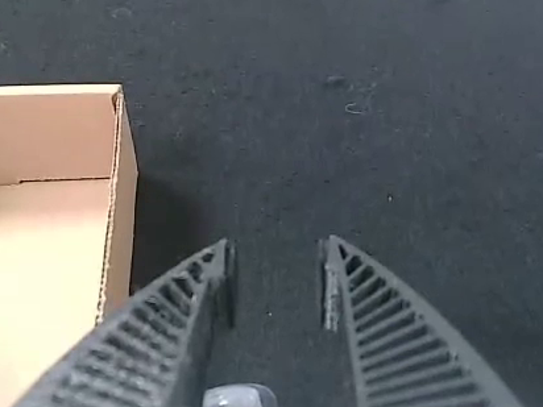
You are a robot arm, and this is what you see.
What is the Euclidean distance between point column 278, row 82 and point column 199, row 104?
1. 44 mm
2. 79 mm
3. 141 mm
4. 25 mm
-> 1
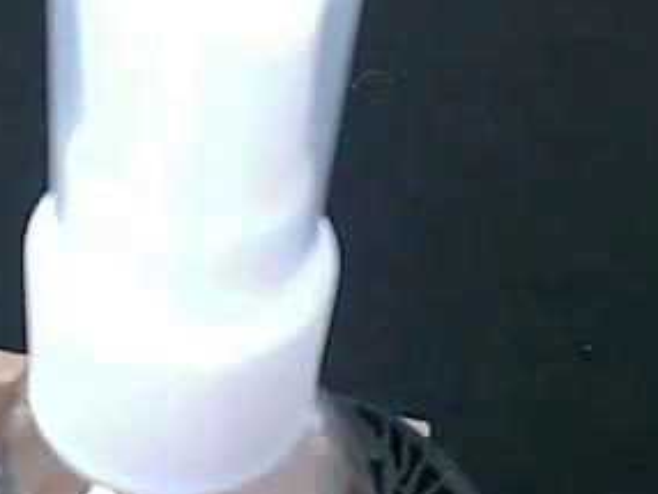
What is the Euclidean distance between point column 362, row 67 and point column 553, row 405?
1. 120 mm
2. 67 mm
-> 1
